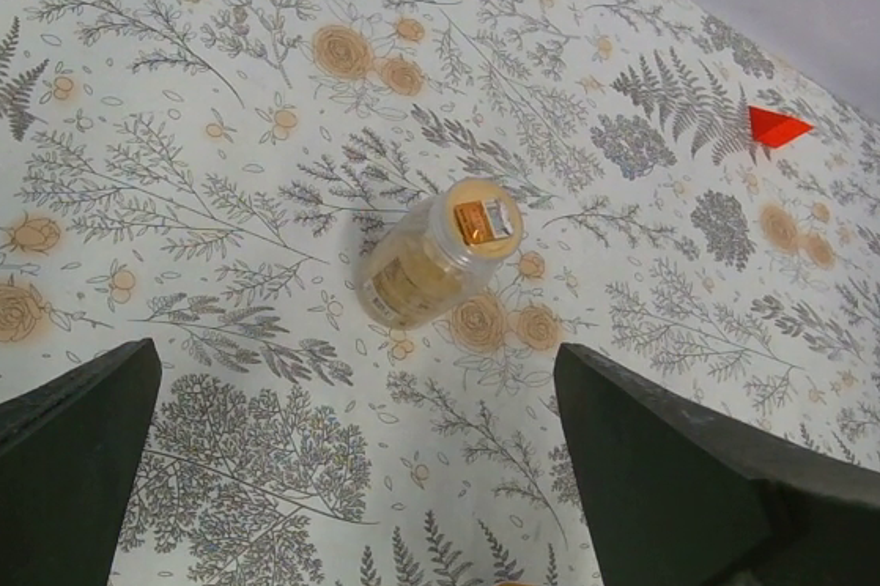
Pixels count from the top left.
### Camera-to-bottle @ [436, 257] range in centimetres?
roughly 29.2 cm

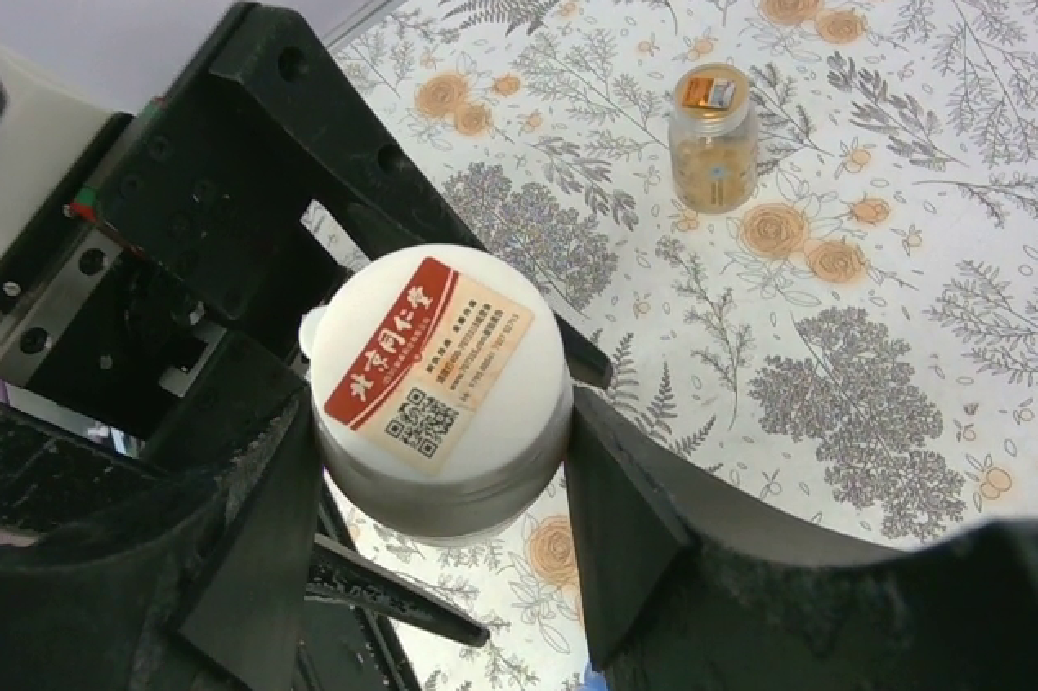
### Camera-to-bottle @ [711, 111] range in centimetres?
roughly 38.2 cm

